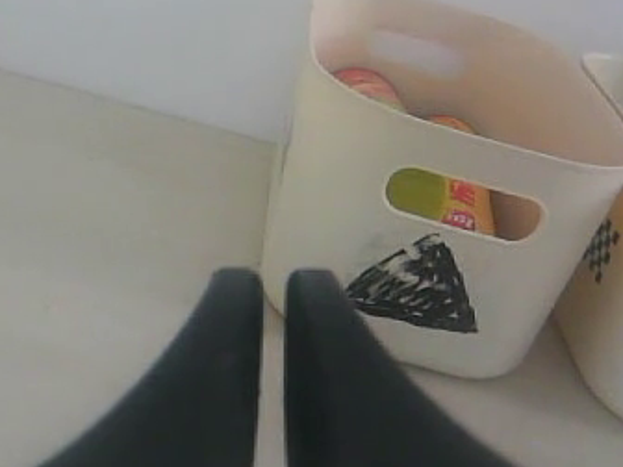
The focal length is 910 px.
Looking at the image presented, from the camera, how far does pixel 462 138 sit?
0.412 metres

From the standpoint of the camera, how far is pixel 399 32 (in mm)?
639

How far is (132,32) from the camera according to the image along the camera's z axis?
640mm

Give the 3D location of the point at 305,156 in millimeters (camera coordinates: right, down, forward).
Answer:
(-3, -39, 458)

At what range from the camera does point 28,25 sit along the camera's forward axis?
637mm

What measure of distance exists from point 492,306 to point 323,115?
131 mm

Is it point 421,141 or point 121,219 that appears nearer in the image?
point 421,141

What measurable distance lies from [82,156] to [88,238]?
9.7 centimetres

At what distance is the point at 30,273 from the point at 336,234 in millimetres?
161

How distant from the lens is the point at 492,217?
524 mm

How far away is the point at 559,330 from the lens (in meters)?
0.570

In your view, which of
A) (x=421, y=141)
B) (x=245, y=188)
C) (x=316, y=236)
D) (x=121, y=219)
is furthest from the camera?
(x=245, y=188)

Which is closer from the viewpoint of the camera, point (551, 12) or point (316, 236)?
point (316, 236)

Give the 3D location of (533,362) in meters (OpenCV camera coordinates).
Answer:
(0.125, 0.071, 0.535)

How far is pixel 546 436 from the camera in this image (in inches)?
19.03

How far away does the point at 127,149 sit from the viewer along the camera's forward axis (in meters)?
0.625

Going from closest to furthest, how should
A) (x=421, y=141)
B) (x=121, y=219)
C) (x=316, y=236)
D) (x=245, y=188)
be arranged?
(x=421, y=141)
(x=316, y=236)
(x=121, y=219)
(x=245, y=188)

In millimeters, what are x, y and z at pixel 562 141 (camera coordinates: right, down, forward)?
(150, -55, 549)

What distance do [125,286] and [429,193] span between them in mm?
173

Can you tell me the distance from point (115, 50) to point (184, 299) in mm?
237

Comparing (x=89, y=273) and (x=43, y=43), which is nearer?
(x=89, y=273)

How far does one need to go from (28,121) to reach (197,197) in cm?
13.5

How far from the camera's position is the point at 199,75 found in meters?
0.659
